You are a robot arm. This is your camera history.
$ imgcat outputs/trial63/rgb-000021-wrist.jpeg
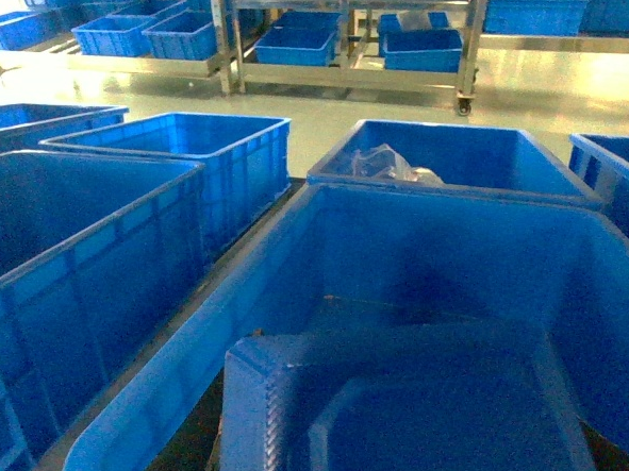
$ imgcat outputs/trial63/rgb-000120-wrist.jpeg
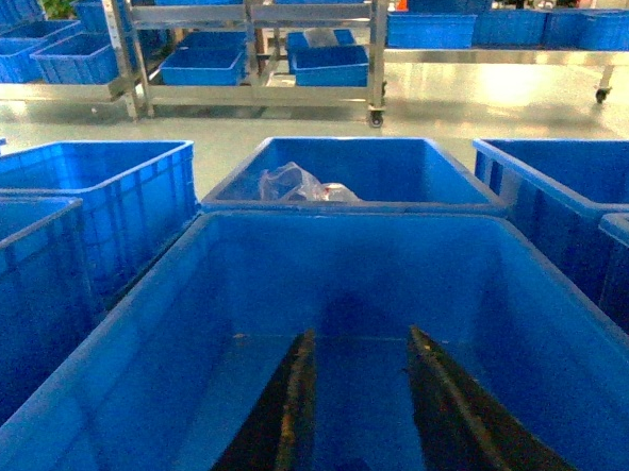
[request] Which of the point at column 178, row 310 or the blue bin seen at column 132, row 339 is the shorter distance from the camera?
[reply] blue bin seen at column 132, row 339
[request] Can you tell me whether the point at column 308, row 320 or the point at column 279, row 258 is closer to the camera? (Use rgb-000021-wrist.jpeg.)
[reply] point at column 279, row 258
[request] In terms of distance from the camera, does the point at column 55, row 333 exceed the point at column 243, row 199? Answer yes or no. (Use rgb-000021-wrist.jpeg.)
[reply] no
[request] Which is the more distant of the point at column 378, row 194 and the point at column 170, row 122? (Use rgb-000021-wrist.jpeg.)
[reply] point at column 170, row 122
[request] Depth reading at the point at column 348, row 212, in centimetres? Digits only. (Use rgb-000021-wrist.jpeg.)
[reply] 52.3
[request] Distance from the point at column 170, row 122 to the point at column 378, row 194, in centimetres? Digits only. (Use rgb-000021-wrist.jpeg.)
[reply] 71.5
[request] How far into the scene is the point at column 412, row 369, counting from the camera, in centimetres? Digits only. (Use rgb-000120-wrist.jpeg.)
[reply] 9.5
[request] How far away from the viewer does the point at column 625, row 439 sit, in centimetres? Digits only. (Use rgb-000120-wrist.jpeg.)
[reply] 22.8
